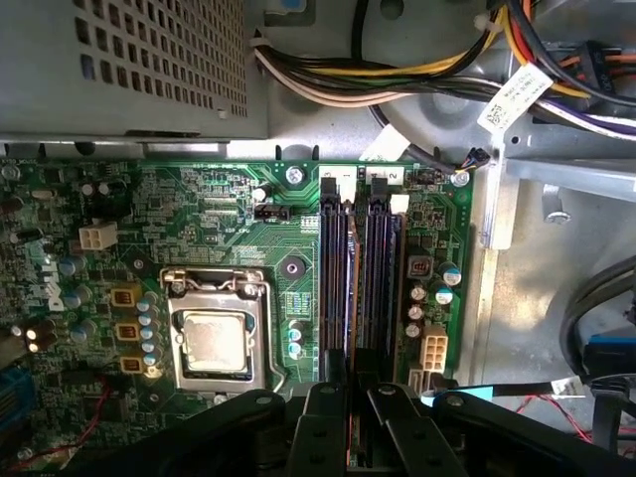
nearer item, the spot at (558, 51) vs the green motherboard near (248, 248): The spot at (558, 51)
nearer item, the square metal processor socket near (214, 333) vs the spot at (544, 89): The spot at (544, 89)
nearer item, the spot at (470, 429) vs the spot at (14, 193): The spot at (470, 429)
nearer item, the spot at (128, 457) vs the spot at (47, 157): The spot at (128, 457)
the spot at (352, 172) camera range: 17 cm
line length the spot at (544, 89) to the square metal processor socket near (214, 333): 17 cm
